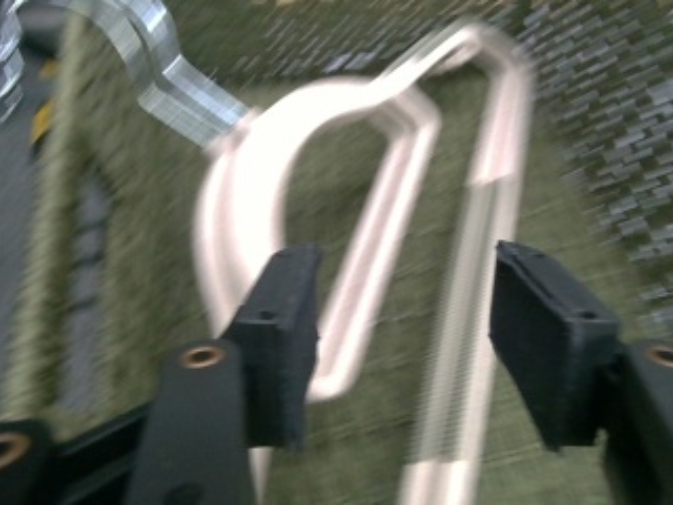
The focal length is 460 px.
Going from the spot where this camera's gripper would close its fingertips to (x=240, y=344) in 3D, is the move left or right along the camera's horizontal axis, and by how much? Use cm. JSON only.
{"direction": "left", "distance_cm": 3.1}

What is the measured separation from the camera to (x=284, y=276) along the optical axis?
93 millimetres

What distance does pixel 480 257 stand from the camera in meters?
0.248

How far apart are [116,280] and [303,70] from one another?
0.200 m

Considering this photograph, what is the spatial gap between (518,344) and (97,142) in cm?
15.0

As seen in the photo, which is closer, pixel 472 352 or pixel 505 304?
pixel 505 304

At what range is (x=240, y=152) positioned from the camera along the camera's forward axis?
0.177 meters

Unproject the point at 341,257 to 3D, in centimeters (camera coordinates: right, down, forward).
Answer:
(0.3, 0.3, 25.0)

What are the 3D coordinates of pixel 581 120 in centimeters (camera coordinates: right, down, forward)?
(15.1, -8.1, 27.3)

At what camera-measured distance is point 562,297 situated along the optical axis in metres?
0.077

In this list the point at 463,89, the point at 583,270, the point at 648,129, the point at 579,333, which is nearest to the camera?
the point at 579,333

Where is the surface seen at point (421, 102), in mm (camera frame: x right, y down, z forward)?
(58, -102, 306)

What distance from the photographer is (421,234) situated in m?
0.259

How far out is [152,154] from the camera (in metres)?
0.242

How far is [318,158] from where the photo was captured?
0.281 meters

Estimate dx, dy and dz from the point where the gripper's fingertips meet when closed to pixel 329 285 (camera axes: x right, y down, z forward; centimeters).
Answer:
(-1.9, 1.0, 13.0)

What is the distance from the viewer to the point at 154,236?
0.228m

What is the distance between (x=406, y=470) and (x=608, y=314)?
0.158 metres

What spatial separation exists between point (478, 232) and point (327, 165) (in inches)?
3.88

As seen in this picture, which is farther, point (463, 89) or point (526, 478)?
point (463, 89)

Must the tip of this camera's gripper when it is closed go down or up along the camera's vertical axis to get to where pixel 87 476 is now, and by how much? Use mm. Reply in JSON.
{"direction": "down", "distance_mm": 23}

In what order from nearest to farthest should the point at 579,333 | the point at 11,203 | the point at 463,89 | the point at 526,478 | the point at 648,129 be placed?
the point at 579,333, the point at 526,478, the point at 648,129, the point at 463,89, the point at 11,203

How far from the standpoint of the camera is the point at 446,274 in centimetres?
24.6

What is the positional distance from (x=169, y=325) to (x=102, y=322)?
72 millimetres

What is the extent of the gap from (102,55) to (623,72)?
251mm

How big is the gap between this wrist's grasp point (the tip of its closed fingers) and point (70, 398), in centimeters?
9.1

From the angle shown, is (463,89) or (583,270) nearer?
(583,270)
